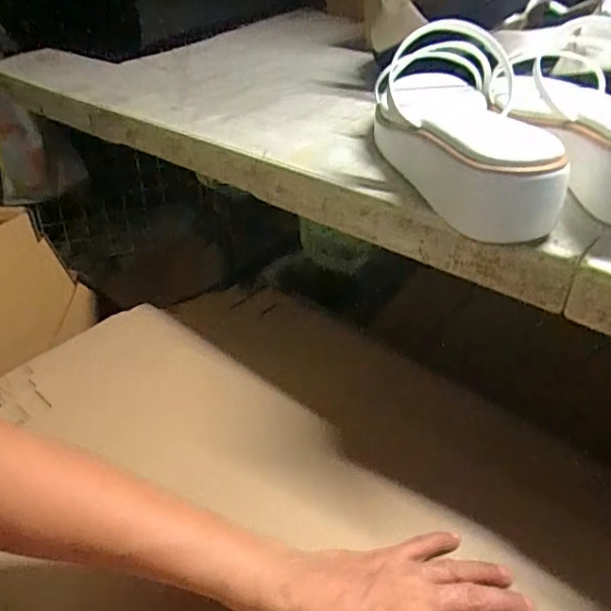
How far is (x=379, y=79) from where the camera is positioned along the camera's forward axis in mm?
514

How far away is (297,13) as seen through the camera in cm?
95.5

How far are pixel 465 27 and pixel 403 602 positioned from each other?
42.2cm

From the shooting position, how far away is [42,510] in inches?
11.76

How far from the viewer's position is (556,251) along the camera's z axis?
0.34 meters

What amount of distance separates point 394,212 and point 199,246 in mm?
1128

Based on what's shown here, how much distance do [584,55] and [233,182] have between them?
369 mm

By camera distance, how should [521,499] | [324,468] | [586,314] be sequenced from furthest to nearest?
[521,499] → [324,468] → [586,314]

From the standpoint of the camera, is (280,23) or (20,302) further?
(280,23)

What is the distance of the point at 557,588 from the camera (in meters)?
0.37

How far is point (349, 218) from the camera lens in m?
0.45

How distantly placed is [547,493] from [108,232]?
3.893ft

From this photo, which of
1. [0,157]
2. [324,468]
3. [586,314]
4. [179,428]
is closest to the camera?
[586,314]

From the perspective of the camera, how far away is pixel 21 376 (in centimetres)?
54.3

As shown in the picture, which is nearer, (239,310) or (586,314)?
(586,314)

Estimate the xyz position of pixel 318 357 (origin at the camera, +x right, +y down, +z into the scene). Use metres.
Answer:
(0.018, 0.070, 0.730)

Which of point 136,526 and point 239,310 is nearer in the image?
point 136,526

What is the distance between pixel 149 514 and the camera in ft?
1.05

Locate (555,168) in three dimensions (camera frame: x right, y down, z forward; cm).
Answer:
(14.8, -8.1, 31.6)

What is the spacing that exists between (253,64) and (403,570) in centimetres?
68.4

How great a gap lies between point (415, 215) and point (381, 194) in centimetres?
3.5

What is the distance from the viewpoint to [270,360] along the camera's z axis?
2.432 ft

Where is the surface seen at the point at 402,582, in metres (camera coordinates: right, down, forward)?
(0.062, 0.177, 0.342)
